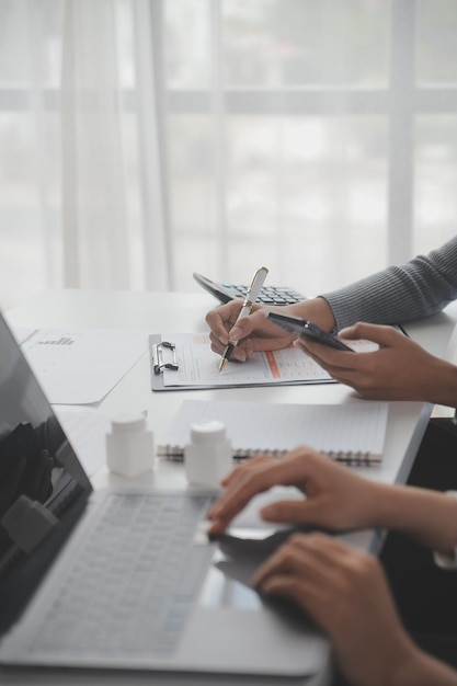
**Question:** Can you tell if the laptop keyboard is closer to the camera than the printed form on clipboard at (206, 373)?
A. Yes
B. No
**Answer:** A

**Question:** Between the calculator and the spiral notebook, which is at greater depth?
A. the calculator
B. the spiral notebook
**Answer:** A

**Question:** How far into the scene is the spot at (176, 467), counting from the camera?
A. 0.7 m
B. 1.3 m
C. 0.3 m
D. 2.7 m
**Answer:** B

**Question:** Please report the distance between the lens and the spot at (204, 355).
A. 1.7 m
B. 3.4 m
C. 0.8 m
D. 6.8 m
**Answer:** A

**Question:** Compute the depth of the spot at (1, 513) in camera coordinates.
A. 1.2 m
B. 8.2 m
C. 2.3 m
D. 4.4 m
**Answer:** A

